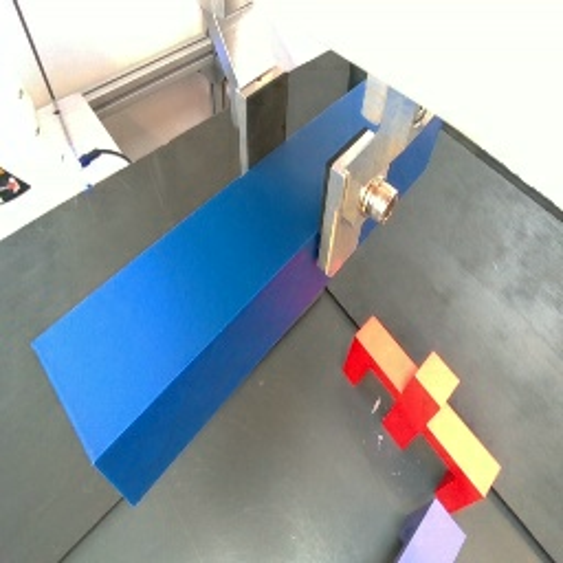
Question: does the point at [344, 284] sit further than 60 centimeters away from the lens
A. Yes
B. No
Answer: B. No

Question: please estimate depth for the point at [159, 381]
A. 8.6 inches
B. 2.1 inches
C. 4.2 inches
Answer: C. 4.2 inches

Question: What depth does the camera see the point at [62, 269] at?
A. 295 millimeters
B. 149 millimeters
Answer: A. 295 millimeters

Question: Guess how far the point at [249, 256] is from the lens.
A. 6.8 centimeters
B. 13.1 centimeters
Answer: B. 13.1 centimeters

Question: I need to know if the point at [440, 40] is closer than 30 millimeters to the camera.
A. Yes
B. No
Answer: B. No

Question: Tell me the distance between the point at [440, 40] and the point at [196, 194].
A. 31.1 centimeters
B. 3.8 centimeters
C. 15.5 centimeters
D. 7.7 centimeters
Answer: A. 31.1 centimeters

